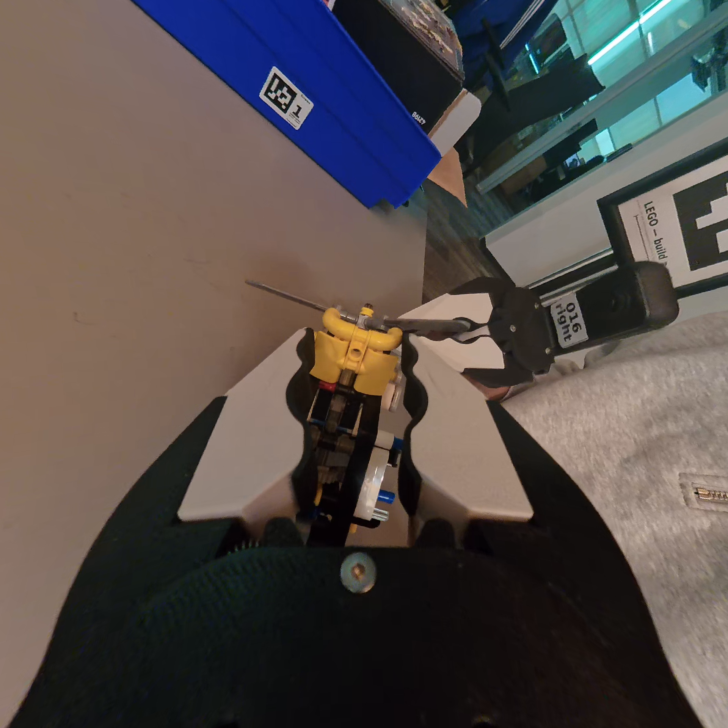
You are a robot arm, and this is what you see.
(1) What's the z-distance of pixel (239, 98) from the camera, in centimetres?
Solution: 28 cm
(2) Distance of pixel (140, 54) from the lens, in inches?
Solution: 9 in
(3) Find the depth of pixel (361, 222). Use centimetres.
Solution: 36 cm
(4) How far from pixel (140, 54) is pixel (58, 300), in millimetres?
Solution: 204 mm
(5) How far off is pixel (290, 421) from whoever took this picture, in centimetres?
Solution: 8 cm
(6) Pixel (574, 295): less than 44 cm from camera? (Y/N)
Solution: Y
